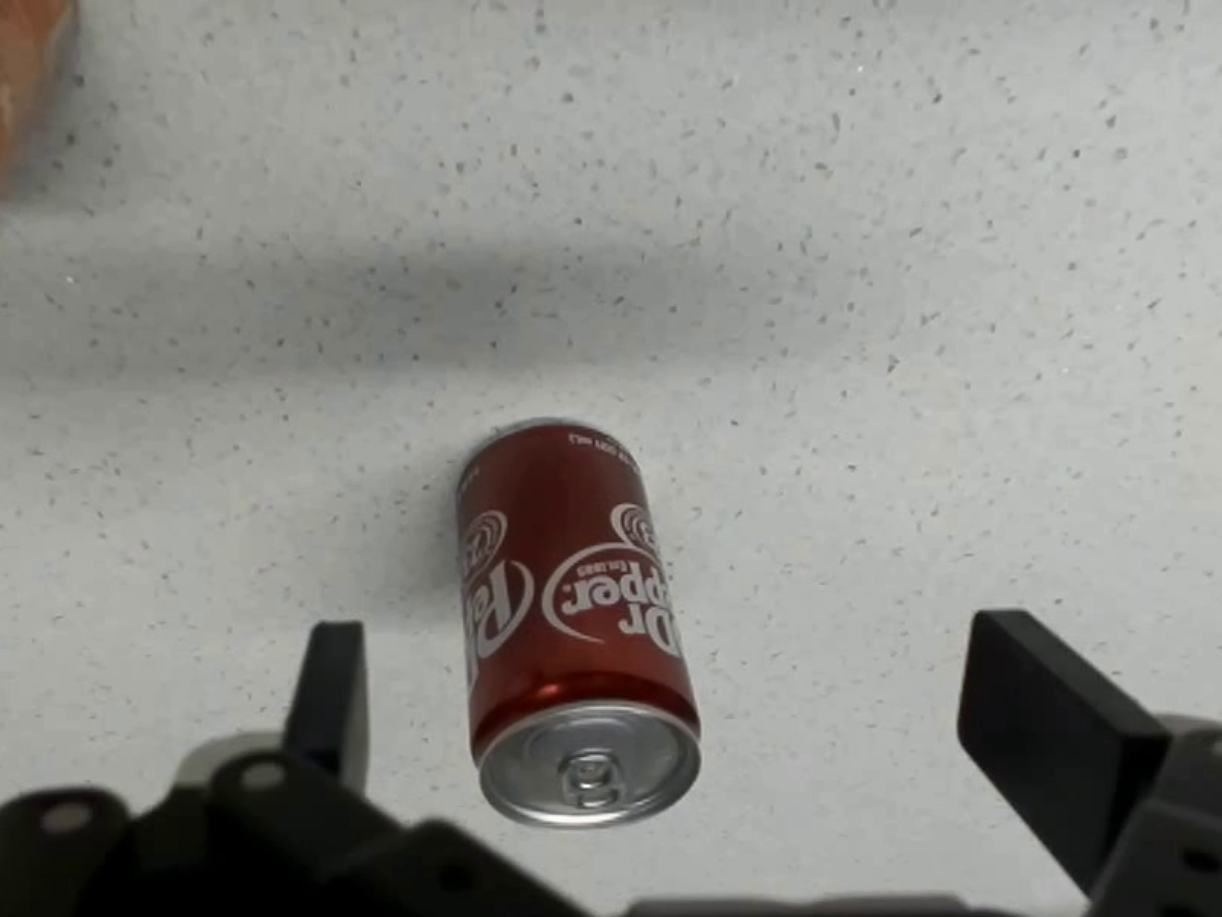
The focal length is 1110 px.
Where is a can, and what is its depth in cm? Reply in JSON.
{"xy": [578, 675], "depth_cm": 25.9}
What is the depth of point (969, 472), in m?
0.348
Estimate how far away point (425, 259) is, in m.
0.288
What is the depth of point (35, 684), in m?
0.401
